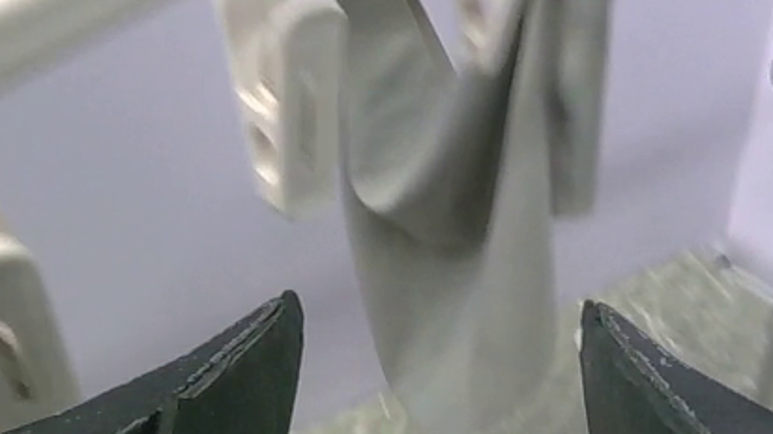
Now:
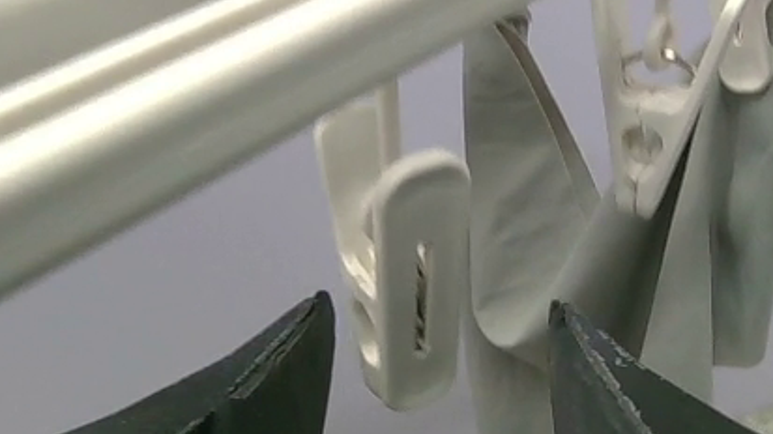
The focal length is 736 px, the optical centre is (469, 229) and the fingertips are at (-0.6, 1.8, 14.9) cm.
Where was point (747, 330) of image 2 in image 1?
[577, 180]
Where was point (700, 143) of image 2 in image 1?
[533, 22]
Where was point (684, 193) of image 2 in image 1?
[521, 65]
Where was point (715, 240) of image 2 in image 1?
[549, 106]
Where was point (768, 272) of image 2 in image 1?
[591, 129]
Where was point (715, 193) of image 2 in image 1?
[548, 67]
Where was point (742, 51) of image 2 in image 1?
out of view
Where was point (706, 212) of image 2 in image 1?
[541, 82]
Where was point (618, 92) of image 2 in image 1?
out of view
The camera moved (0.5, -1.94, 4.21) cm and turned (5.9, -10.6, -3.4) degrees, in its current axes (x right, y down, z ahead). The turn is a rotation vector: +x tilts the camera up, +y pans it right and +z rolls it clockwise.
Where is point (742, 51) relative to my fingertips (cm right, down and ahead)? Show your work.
In image 1: out of view, so can't triangulate
Depth ≈ 19.1 cm
Right of the camera = (x - centre x) × depth / focal length = (742 - 469) × 19.1 / 736 = 7.1 cm
Down from the camera = (y - centre y) × depth / focal length = (51 - 229) × 19.1 / 736 = -4.6 cm
From the fingertips = (right, down, depth) - fingertips = (7.1, -4.6, 19.1) - (-0.6, 1.8, 14.9) = (7.7, -6.4, 4.2) cm
Between the fingers? no
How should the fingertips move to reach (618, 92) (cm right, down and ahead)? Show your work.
In image 1: out of view, so can't triangulate
Depth ≈ 21.9 cm
Right of the camera = (x - centre x) × depth / focal length = (618 - 469) × 21.9 / 736 = 4.4 cm
Down from the camera = (y - centre y) × depth / focal length = (92 - 229) × 21.9 / 736 = -4.1 cm
From the fingertips = (right, down, depth) - fingertips = (4.4, -4.1, 21.9) - (-0.6, 1.8, 14.9) = (5.0, -5.9, 7.0) cm
Between the fingers? no
